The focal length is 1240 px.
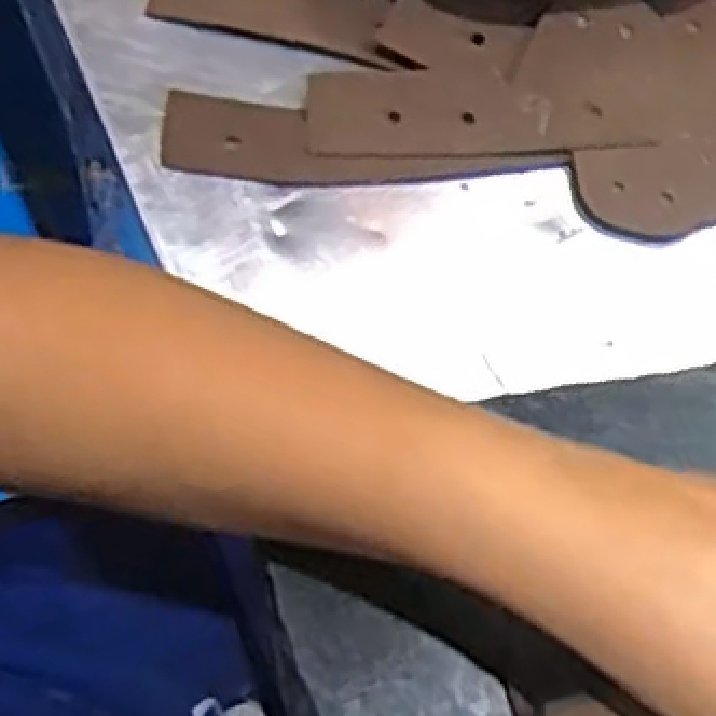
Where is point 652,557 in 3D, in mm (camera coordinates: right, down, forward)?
(63, 43, 265)

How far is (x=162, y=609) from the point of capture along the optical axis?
478 millimetres

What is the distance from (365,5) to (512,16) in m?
0.058

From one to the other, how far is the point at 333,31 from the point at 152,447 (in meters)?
0.218

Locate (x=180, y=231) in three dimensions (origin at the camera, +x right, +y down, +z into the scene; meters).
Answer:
(-0.061, -0.045, 0.435)

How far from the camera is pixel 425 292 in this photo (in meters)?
0.437

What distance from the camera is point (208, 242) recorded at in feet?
1.429

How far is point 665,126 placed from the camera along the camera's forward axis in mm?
453

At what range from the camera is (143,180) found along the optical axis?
44.0 centimetres

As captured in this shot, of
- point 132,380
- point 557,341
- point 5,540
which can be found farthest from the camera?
point 5,540

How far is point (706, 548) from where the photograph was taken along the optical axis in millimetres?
265

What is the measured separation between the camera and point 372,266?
44.1 cm

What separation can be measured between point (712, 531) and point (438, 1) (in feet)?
0.886

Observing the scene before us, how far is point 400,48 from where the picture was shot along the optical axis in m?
0.468

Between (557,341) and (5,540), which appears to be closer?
(557,341)

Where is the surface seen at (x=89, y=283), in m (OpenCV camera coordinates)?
(-0.072, -0.021, 0.342)

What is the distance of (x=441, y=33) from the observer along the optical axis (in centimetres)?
46.5

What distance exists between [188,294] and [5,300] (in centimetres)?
4.7

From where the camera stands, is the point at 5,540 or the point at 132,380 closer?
the point at 132,380

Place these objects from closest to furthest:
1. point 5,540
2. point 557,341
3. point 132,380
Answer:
point 132,380
point 557,341
point 5,540

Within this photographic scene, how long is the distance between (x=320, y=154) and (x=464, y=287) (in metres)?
0.074

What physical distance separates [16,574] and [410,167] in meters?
0.212
